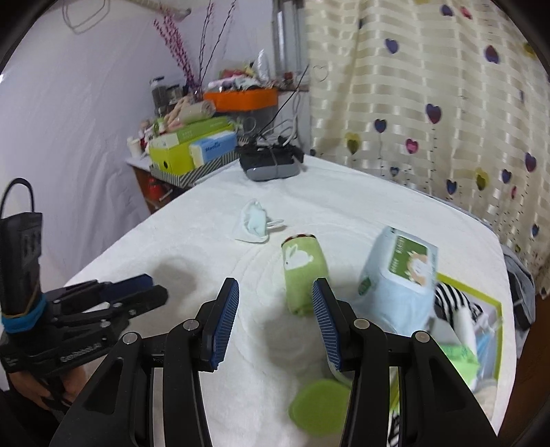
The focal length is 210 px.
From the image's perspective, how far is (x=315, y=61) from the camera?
0.451 meters

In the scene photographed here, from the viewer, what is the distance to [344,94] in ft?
1.692

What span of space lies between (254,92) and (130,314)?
761 millimetres

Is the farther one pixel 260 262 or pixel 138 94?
pixel 138 94

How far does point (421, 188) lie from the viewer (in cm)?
59.2

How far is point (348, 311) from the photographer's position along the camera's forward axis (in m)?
0.088

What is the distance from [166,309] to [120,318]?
152mm

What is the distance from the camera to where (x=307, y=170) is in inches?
20.90

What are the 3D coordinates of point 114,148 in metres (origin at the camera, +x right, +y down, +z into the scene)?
(-0.811, -0.420, 0.797)

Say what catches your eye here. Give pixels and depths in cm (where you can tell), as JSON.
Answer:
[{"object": "black headset", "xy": [268, 165], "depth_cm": 47.1}, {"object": "pale-blue tissue pack", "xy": [398, 275], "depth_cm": 19.1}, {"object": "lime-green box", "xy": [495, 302]}, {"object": "white rabbit", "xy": [297, 258], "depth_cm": 27.4}]

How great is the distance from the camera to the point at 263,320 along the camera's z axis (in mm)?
239

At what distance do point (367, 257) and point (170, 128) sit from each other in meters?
0.922

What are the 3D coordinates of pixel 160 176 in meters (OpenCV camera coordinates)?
(-0.352, -0.168, 0.579)

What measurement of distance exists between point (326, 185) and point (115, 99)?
1.066m

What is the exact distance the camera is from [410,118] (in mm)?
477

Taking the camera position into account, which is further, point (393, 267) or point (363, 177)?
point (363, 177)

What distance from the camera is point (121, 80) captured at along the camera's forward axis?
2.068 ft
